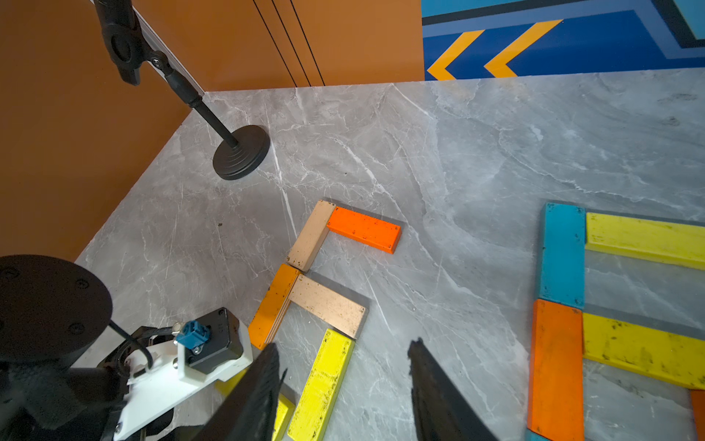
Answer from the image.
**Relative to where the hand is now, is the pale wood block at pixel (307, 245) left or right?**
Left.

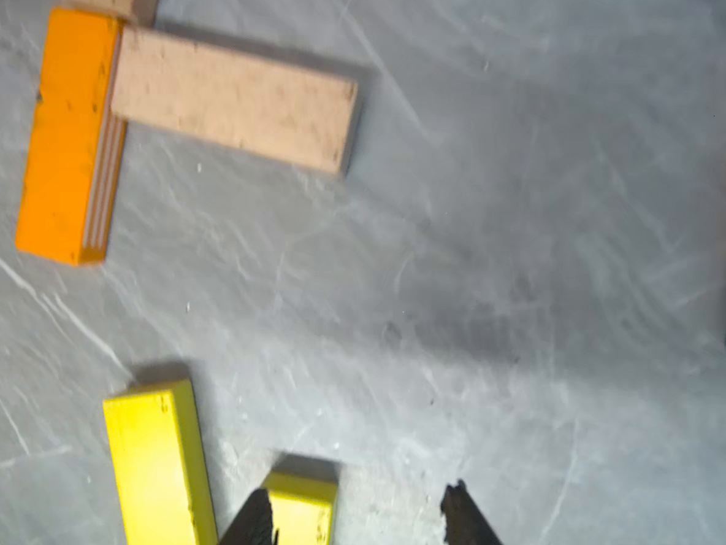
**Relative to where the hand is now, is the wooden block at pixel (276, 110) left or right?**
Left.

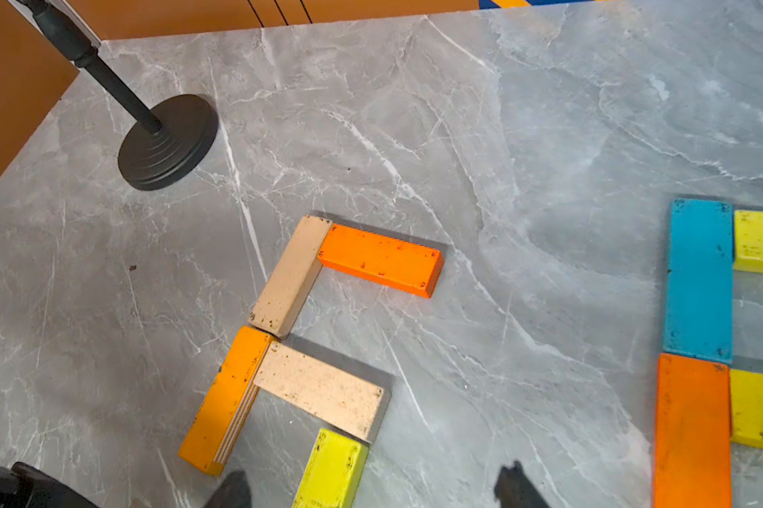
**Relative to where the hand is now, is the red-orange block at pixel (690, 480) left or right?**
Right.

